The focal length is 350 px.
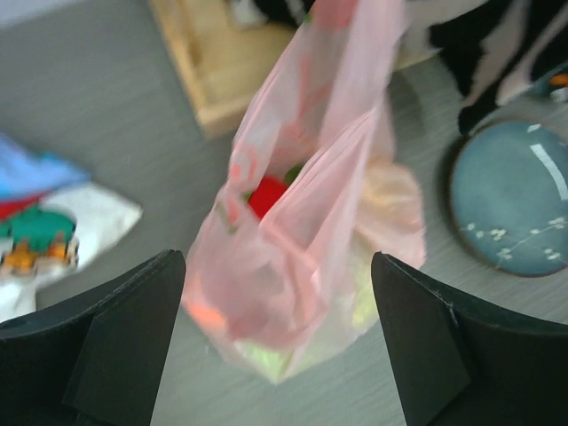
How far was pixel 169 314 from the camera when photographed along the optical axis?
0.130 metres

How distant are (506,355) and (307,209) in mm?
204

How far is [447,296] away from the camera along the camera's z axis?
0.091 m

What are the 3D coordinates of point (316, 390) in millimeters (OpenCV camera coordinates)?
(39, 217, 429)

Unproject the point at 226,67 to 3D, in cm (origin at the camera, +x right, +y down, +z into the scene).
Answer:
(-7.7, -19.5, 46.1)

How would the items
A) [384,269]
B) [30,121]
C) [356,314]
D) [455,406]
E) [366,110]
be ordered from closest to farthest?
[455,406]
[384,269]
[366,110]
[356,314]
[30,121]

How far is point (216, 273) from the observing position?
34.3cm

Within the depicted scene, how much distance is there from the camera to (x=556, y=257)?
0.458 m

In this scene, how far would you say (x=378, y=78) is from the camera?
22.5cm

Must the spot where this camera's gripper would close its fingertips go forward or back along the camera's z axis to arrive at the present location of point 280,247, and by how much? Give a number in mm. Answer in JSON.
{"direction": "forward", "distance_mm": 124}

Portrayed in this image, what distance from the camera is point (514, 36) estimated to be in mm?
253

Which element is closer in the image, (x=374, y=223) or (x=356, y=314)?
(x=374, y=223)

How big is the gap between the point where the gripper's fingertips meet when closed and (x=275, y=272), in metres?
0.134

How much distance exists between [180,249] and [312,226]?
22.7 cm

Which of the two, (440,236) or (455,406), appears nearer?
(455,406)

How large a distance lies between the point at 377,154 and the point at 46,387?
1.200 feet

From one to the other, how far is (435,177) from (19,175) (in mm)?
503

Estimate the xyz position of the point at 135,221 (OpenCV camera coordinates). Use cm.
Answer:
(-18.4, 0.8, 42.6)

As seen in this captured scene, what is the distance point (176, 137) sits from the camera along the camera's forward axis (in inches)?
17.63

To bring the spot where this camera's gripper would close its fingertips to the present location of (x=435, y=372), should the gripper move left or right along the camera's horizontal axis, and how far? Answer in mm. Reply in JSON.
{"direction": "right", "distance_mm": 42}

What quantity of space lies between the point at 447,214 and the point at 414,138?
0.368 ft

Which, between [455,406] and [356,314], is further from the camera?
[356,314]

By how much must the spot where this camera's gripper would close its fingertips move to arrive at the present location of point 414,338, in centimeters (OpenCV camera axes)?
(4.2, 1.8, -4.7)

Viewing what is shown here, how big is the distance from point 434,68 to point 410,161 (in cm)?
14.3

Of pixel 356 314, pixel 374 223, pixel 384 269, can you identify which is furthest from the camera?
pixel 356 314

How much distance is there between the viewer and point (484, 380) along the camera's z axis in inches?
2.68

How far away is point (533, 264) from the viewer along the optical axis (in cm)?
45.5
